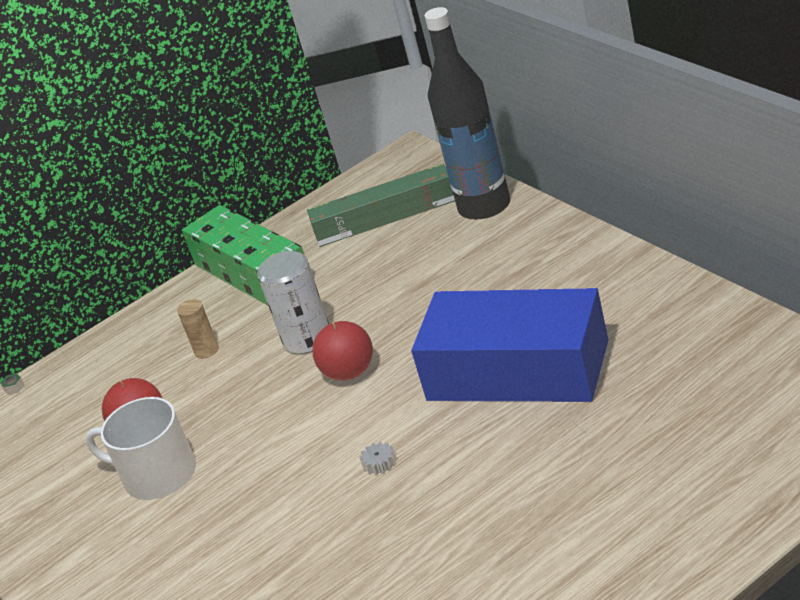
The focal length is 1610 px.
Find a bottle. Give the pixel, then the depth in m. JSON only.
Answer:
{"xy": [464, 126], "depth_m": 2.133}

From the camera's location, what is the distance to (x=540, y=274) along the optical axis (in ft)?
6.854

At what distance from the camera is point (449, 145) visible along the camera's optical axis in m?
2.159

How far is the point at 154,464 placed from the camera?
1.889m

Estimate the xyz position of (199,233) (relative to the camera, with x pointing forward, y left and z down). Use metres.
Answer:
(2.243, 0.279, -0.092)

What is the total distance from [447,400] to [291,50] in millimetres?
908

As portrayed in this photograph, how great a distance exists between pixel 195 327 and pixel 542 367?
48.9 centimetres

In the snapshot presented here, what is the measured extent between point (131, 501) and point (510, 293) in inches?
20.33

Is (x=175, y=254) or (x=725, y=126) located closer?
(x=725, y=126)

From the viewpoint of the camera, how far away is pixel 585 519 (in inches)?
67.89

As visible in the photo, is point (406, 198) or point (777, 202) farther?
point (406, 198)

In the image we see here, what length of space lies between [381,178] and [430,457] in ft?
2.049

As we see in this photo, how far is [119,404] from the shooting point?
1974 mm

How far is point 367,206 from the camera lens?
7.359ft

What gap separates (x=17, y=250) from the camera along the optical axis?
96.97 inches

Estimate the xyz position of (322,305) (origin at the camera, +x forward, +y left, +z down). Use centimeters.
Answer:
(206.7, 9.9, 0.7)

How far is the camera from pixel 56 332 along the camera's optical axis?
255.9cm

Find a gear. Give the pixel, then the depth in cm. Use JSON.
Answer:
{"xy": [378, 458], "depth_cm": 185.8}
